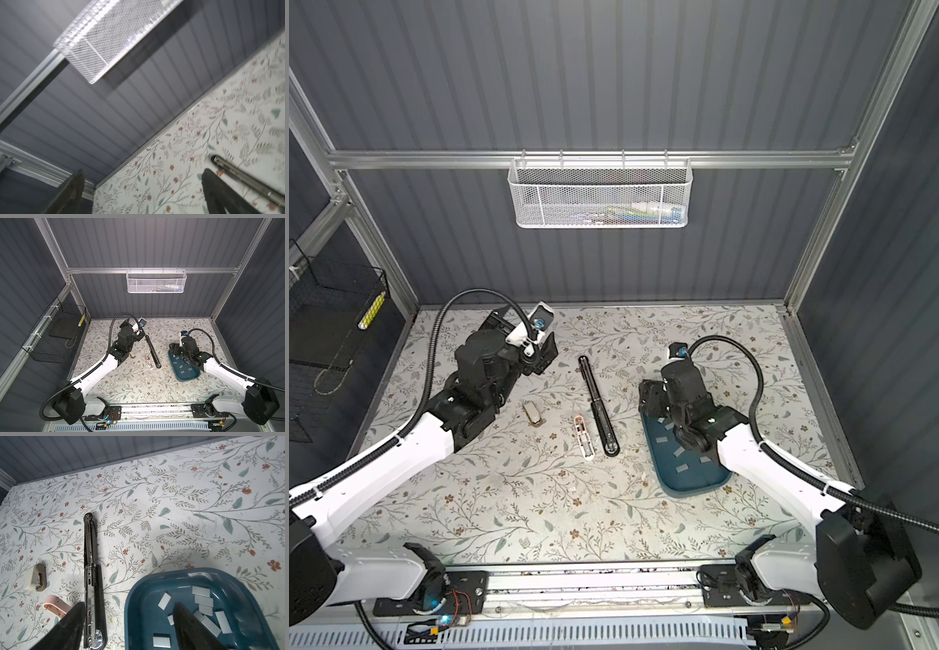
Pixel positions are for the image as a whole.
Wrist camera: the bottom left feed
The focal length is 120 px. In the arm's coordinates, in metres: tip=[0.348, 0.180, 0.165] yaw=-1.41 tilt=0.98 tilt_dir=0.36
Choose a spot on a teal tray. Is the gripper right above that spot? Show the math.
Teal tray: at (142, 621)
Spot straight below the gripper: (150, 607)
Error right in the picture ≈ -0.017 m
Error up in the picture ≈ -0.021 m
Picture right, in the arm's axes = (cos(yaw), sin(yaw)) = (cos(-1.41), sin(-1.41)) = (0.160, -0.987)
Picture up, in the arm's axes = (-sin(yaw), cos(yaw)) = (0.987, 0.160)
Move = error right × picture right + error up × picture up = -0.017 × (0.160, -0.987) + (-0.021) × (0.987, 0.160) = (-0.023, 0.013) m
Goal = tip + move = (0.348, 0.180) + (-0.023, 0.013) = (0.325, 0.193) m
Distance to move = √((-0.023)² + 0.013²) = 0.026 m
Lined up (within 0.02 m)? 0.026 ≥ 0.02, so no
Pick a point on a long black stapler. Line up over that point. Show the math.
Long black stapler: at (92, 580)
Spot straight below the gripper: (150, 607)
Error right in the picture ≈ -0.116 m
Error up in the picture ≈ 0.048 m
Picture right, in the arm's axes = (cos(yaw), sin(yaw)) = (cos(-1.41), sin(-1.41)) = (0.160, -0.987)
Picture up, in the arm's axes = (-sin(yaw), cos(yaw)) = (0.987, 0.160)
Move = error right × picture right + error up × picture up = -0.116 × (0.160, -0.987) + 0.048 × (0.987, 0.160) = (0.029, 0.122) m
Goal = tip + move = (0.348, 0.180) + (0.029, 0.122) = (0.377, 0.302) m
Distance to move = √(0.029² + 0.122²) = 0.125 m
Lined up before the move (within 0.02 m)? 0.125 ≥ 0.02, so no
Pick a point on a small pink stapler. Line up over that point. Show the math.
Small pink stapler: at (53, 605)
Spot straight below the gripper: (150, 607)
Error right in the picture ≈ -0.176 m
Error up in the picture ≈ 0.004 m
Picture right, in the arm's axes = (cos(yaw), sin(yaw)) = (cos(-1.41), sin(-1.41)) = (0.160, -0.987)
Picture up, in the arm's axes = (-sin(yaw), cos(yaw)) = (0.987, 0.160)
Move = error right × picture right + error up × picture up = -0.176 × (0.160, -0.987) + 0.004 × (0.987, 0.160) = (-0.024, 0.174) m
Goal = tip + move = (0.348, 0.180) + (-0.024, 0.174) = (0.324, 0.354) m
Distance to move = √((-0.024)² + 0.174²) = 0.176 m
Lined up before the move (within 0.02 m)? 0.176 ≥ 0.02, so no
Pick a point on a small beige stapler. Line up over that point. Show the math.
Small beige stapler: at (36, 578)
Spot straight below the gripper: (150, 607)
Error right in the picture ≈ -0.274 m
Error up in the picture ≈ 0.063 m
Picture right, in the arm's axes = (cos(yaw), sin(yaw)) = (cos(-1.41), sin(-1.41)) = (0.160, -0.987)
Picture up, in the arm's axes = (-sin(yaw), cos(yaw)) = (0.987, 0.160)
Move = error right × picture right + error up × picture up = -0.274 × (0.160, -0.987) + 0.063 × (0.987, 0.160) = (0.018, 0.281) m
Goal = tip + move = (0.348, 0.180) + (0.018, 0.281) = (0.366, 0.461) m
Distance to move = √(0.018² + 0.281²) = 0.282 m
Lined up before the move (within 0.02 m)? 0.282 ≥ 0.02, so no
